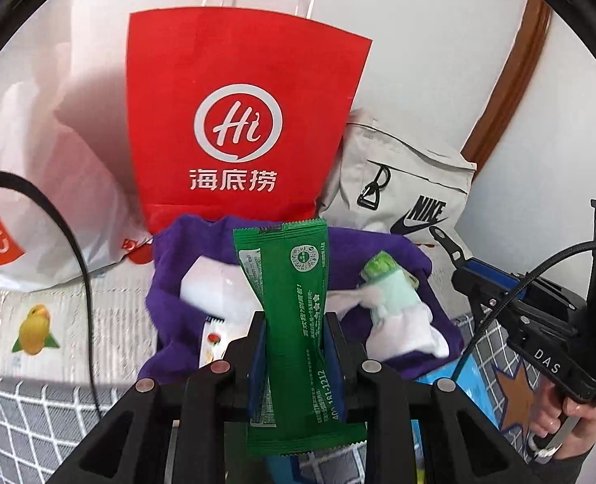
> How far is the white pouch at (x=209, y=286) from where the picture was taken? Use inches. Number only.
8.6
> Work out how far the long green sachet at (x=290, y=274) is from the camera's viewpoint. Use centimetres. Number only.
12.3
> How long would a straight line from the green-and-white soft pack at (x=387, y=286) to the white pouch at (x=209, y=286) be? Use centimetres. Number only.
20.7
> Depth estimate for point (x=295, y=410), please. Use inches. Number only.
3.6
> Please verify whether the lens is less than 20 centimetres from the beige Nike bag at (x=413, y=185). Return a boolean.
false
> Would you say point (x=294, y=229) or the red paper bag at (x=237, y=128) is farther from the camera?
red paper bag at (x=237, y=128)
